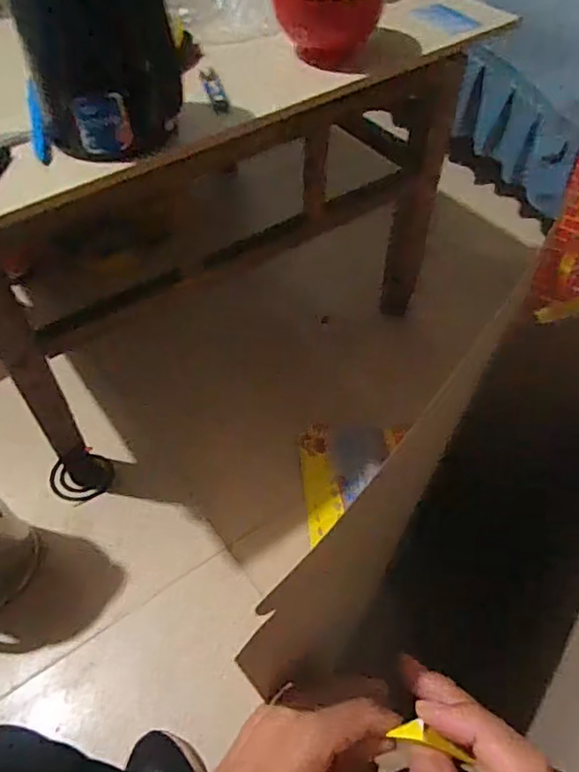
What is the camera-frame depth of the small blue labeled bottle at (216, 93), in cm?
63.1
